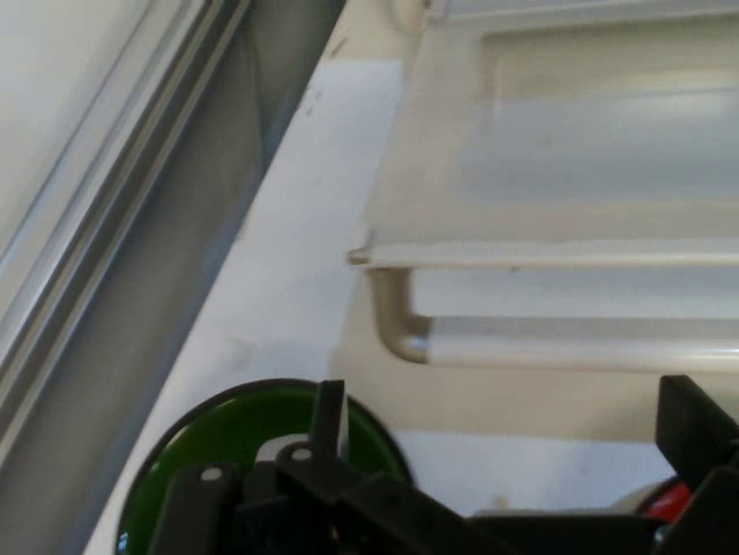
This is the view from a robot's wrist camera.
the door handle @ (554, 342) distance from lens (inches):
10.3
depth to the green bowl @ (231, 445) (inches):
14.9
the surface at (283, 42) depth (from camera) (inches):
30.1
